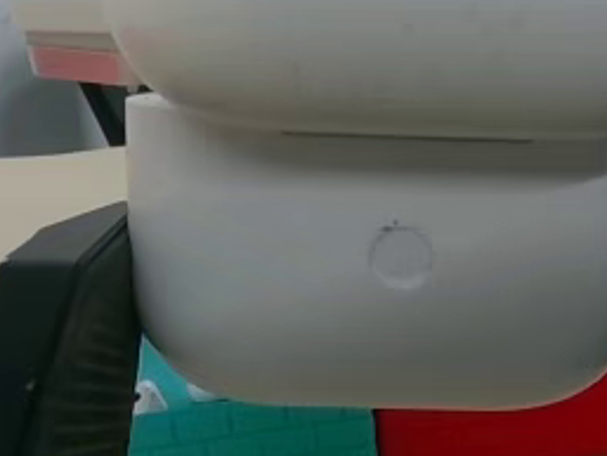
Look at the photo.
1. Could you work out the distance between the spot at (x=102, y=374) and the spot at (x=473, y=450)? [inches] Answer in a sentence.
I'd say 8.8 in.
2. What is the distance between the camera and the spot at (x=473, y=450)? [inches] Tell me briefly.
Close to 11.3 in.
3. In this picture, how far from the camera is the spot at (x=395, y=176)? [inches] Tell me briefly.
Looks like 3.2 in.
4. distance camera the spot at (x=102, y=374)
[inches] Tell me briefly.
Around 3.2 in.
